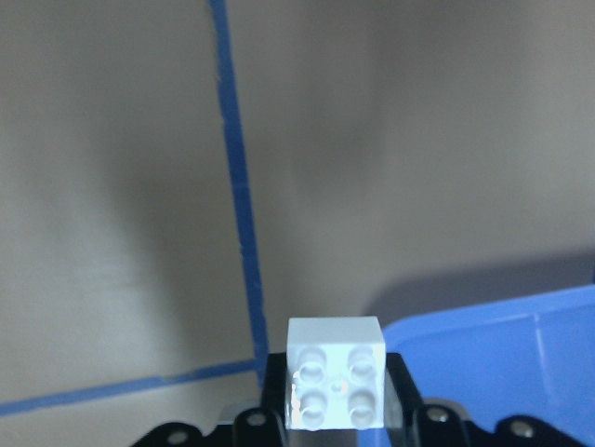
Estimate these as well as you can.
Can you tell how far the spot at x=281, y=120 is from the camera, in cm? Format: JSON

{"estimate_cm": 24.0}

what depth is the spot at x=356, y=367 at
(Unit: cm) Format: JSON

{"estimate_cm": 14.3}

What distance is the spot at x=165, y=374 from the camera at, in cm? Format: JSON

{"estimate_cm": 28.1}

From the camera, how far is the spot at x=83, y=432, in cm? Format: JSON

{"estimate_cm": 28.6}

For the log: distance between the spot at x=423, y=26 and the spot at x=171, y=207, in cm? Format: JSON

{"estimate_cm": 17.3}

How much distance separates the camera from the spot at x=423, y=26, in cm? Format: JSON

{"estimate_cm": 23.5}

